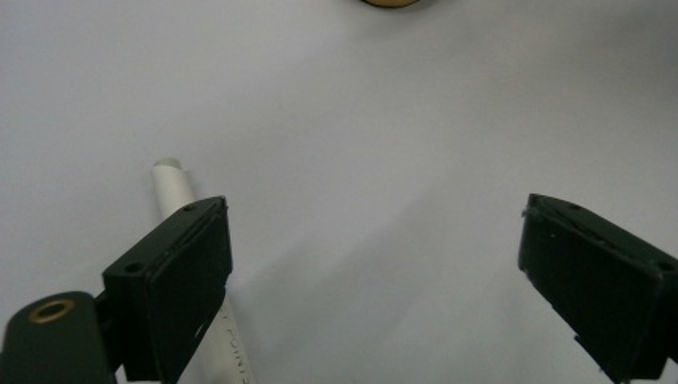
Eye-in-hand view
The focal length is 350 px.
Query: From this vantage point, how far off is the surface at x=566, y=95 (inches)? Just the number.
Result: 7.4
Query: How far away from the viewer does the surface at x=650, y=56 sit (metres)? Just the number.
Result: 0.212
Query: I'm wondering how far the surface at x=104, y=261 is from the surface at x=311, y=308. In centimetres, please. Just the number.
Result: 7.7
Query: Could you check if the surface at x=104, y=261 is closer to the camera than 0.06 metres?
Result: No.
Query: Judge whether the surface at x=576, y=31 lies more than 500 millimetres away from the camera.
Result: No.
